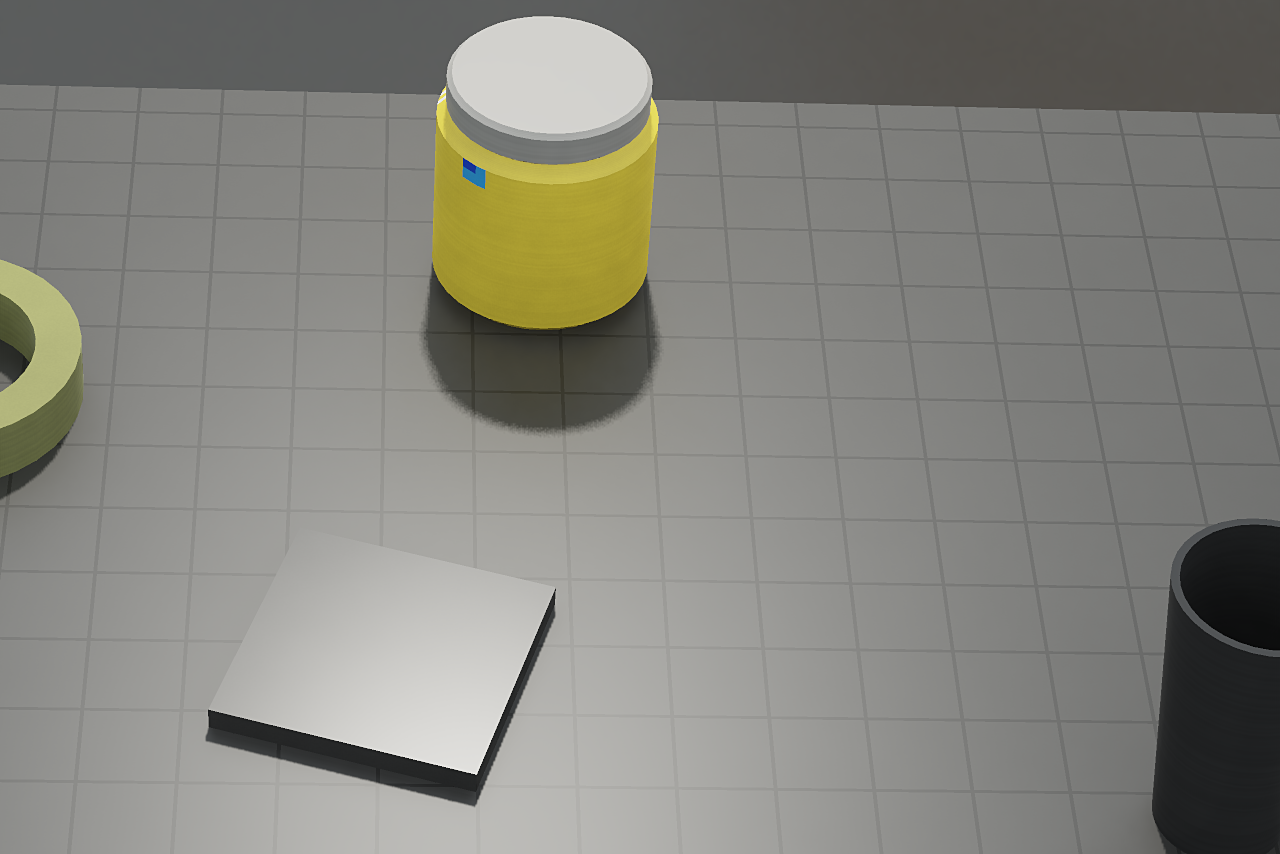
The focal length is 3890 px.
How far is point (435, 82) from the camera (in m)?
3.025
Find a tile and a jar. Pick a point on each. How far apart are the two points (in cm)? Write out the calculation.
Tile: at (384, 659), depth ≈ 138.1 cm
Jar: at (544, 173), depth ≈ 147.8 cm
Offset in the image plane ≈ 18.7 cm
Depth offset = 147.8 - 138.1 = 9.7 cm
Straight-line distance = √(offset in the image plane² + depth offset²) = √(18.7² + 9.7²) = 21.1 cm
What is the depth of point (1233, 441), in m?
1.509
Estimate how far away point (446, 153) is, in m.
1.498
